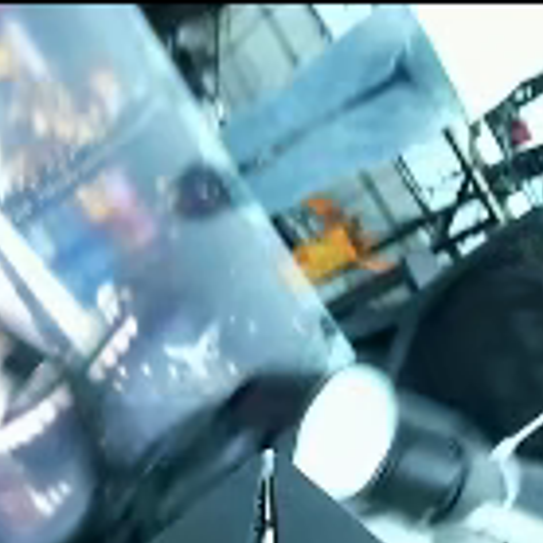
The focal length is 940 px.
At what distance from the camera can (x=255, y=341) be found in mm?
1044

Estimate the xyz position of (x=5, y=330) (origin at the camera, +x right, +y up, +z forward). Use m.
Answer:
(-0.202, -0.045, 0.712)

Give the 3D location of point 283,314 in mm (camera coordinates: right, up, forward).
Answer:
(14, -52, 1130)

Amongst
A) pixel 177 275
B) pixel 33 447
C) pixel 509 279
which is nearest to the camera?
pixel 33 447

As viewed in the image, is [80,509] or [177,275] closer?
[80,509]

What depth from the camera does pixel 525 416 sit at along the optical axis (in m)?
1.71

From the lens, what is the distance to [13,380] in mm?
694

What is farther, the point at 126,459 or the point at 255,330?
the point at 255,330

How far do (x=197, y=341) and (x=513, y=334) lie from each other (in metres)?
0.93

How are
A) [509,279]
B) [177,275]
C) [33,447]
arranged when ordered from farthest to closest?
[509,279] → [177,275] → [33,447]

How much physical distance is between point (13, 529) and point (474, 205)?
218.1cm

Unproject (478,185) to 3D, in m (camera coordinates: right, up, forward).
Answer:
(0.569, 0.236, 2.615)

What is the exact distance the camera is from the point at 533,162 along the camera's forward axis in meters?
2.68

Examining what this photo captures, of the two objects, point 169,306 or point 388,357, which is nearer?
point 169,306

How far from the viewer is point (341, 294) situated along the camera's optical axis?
2.22 meters

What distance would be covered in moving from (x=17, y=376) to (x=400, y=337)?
1187mm

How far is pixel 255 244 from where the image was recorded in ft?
3.78

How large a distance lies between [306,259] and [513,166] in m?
0.65

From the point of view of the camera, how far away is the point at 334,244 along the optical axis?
2.79 meters

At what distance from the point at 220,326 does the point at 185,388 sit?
0.12m

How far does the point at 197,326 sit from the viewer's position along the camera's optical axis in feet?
3.12

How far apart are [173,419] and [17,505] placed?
8.81 inches

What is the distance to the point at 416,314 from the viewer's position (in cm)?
178.5
